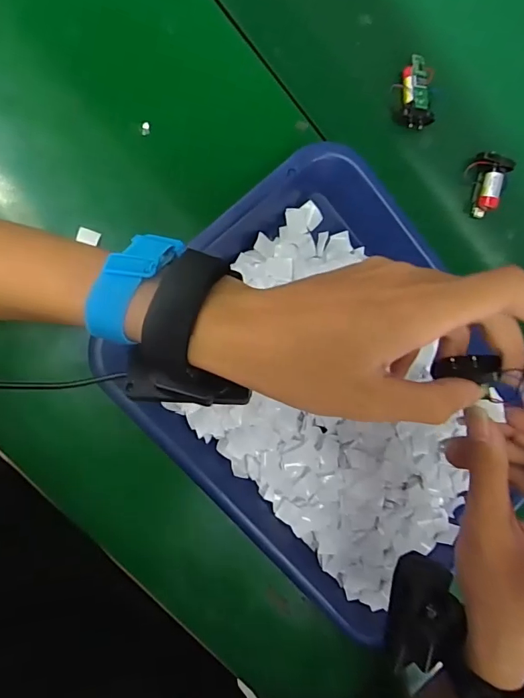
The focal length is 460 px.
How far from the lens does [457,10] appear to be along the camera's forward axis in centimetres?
48.0

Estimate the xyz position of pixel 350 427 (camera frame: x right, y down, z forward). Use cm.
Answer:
(7.2, 6.4, 38.1)

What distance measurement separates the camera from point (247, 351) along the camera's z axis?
207 millimetres

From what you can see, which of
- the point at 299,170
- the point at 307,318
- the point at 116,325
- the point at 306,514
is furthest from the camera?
the point at 306,514

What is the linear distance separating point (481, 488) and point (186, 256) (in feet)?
0.629

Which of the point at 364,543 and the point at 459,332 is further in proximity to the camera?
the point at 364,543

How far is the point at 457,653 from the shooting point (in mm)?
272

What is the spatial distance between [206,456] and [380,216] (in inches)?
8.87

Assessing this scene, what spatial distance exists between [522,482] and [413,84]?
1.005 feet

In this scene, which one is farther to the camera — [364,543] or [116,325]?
[364,543]

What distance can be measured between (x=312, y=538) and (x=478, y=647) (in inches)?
5.67

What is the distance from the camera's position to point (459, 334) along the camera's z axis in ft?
0.774

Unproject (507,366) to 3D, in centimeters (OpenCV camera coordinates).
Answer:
(12.0, 0.8, 22.4)

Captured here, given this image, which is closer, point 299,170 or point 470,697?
point 470,697

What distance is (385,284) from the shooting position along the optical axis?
19.4 centimetres

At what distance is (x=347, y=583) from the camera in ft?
1.265

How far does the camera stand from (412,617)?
29.1cm

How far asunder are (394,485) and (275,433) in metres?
0.110

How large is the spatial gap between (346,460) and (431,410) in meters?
0.183

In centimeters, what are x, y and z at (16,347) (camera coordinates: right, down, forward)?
(-17.8, -0.1, 34.1)

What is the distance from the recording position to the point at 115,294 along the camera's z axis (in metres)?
0.218

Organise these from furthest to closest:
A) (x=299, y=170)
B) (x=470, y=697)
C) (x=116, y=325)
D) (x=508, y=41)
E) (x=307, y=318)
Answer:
(x=508, y=41) → (x=299, y=170) → (x=470, y=697) → (x=116, y=325) → (x=307, y=318)

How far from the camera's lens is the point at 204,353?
0.210 metres
